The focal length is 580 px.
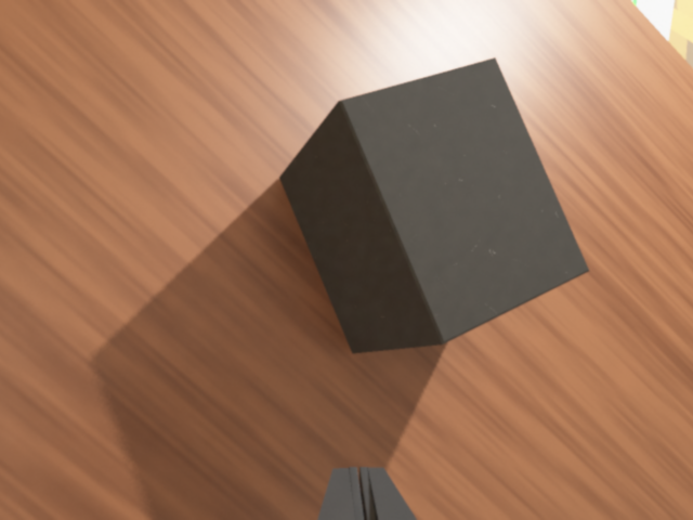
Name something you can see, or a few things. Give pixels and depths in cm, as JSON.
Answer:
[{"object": "box", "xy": [429, 210], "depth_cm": 19.8}]

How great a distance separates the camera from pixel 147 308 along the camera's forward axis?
23.7 cm

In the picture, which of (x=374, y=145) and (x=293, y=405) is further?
(x=293, y=405)

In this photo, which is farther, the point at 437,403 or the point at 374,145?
the point at 437,403

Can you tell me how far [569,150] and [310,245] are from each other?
0.559 feet

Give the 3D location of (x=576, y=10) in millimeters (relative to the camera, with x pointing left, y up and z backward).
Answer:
(-141, 153, -359)

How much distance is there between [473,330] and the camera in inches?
11.44

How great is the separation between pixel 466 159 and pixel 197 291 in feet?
0.40

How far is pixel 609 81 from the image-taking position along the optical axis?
0.36 metres

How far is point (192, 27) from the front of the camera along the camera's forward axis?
0.27m

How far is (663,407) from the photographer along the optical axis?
32.4cm

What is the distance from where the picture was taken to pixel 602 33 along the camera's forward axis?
364mm

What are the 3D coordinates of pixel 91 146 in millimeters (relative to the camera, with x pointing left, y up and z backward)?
(108, 48, -241)

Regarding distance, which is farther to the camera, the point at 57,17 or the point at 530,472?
the point at 530,472

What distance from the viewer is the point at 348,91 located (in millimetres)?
291

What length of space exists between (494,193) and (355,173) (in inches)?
1.99

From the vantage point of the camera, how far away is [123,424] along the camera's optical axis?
22.6cm

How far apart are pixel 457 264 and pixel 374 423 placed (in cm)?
10.0
